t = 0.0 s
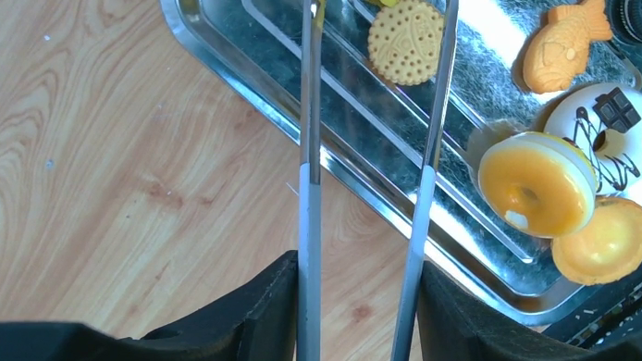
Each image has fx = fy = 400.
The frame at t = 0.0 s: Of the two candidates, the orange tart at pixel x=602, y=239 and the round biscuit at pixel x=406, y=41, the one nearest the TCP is the round biscuit.
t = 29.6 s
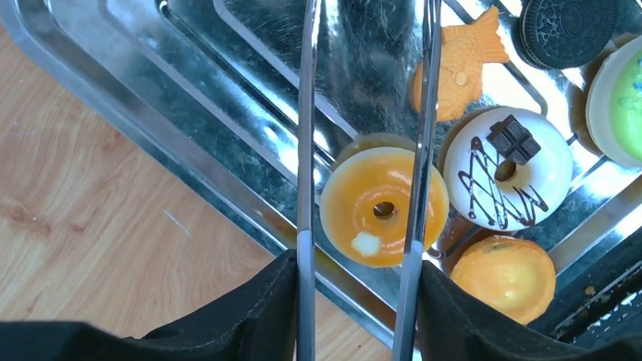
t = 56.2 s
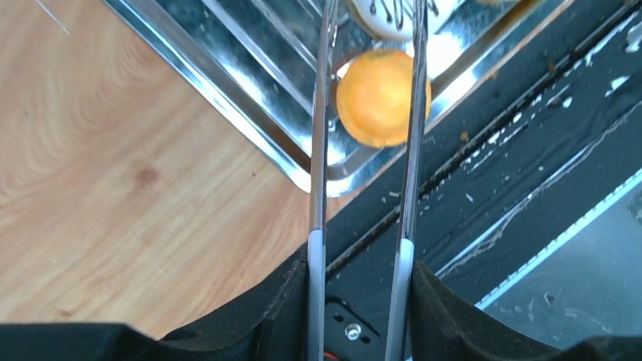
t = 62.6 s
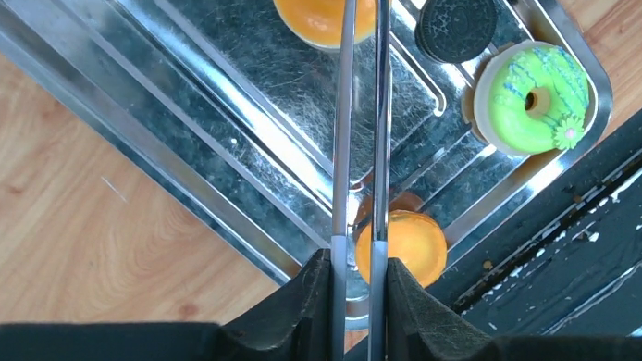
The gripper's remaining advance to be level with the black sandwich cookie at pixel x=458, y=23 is 158 millimeters.
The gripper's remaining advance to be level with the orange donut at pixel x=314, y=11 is 143 millimeters.
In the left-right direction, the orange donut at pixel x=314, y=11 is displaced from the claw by 28 millimeters to the left.
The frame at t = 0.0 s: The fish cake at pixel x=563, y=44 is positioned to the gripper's right.
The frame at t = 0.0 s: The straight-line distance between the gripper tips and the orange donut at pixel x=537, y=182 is 127 millimeters.
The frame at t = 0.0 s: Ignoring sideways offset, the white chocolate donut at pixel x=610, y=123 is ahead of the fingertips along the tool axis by 104 millimeters.
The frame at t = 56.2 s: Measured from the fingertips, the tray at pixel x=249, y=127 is 159 millimeters away.
